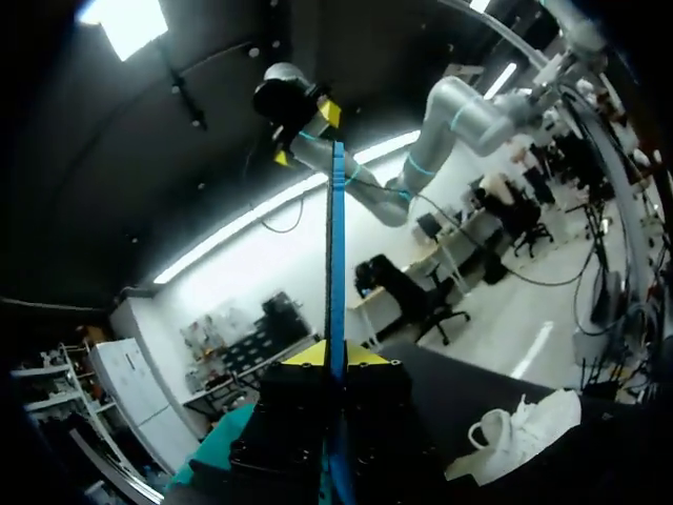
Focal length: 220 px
(1) Can you tell how far pixel (270, 224) is from the camera?
Options: 5.4 meters | 1.2 meters | 2.0 meters | 3.3 meters
Solution: 3.3 meters
(2) Can you tell how far pixel (463, 216) is from the camera?
Options: 0.9 meters | 1.7 meters | 3.4 meters | 0.4 meters
Solution: 3.4 meters
(3) Can you tell how far pixel (172, 273) is from the camera?
Options: 4.1 meters | 2.7 meters
Solution: 2.7 meters
(4) Can you tell how far pixel (305, 331) is from the camera?
Options: 24.9 meters | 11.8 meters | 5.6 meters | 2.6 meters
Solution: 2.6 meters
(5) Can you tell how far pixel (263, 352) is from the camera?
Options: 15.2 meters | 2.5 meters | 8.4 meters | 4.6 meters
Solution: 2.5 meters
(6) Can you tell how far pixel (375, 290) is from the camera?
Options: 5.8 meters | 2.8 meters | 12.3 meters
Solution: 2.8 meters
(7) Find the distance between pixel (320, 280) and the camera.
Options: 0.8 meters | 3.2 meters | 2.0 meters | 1.3 meters
Solution: 3.2 meters
(8) What is the Euclidean distance between pixel (305, 331) and pixel (320, 280)?
Options: 1.7 meters | 0.8 meters
Solution: 0.8 meters
